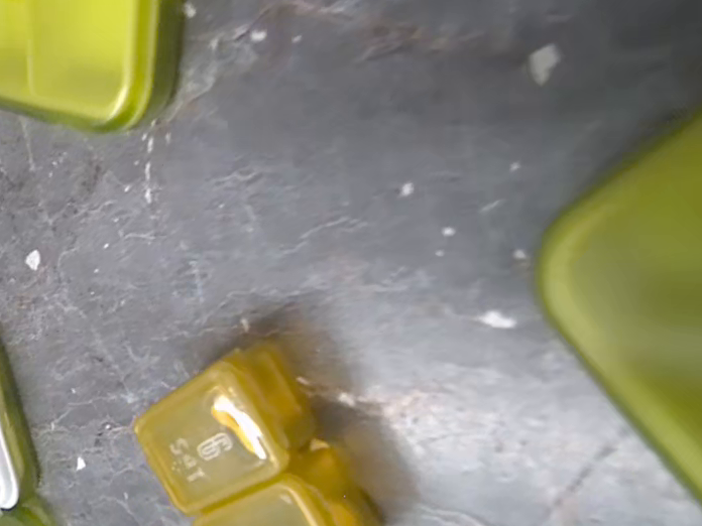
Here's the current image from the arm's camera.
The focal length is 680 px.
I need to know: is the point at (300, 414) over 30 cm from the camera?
No.
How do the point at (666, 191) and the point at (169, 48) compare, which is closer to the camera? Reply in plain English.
It looks like the point at (666, 191) is nearer.
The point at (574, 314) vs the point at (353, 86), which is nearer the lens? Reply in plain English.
The point at (574, 314), by the look of it.
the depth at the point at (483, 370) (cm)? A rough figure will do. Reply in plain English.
The camera is 17 cm from the point at (483, 370).
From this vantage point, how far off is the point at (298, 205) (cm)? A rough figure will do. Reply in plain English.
The point at (298, 205) sits about 18 cm away.
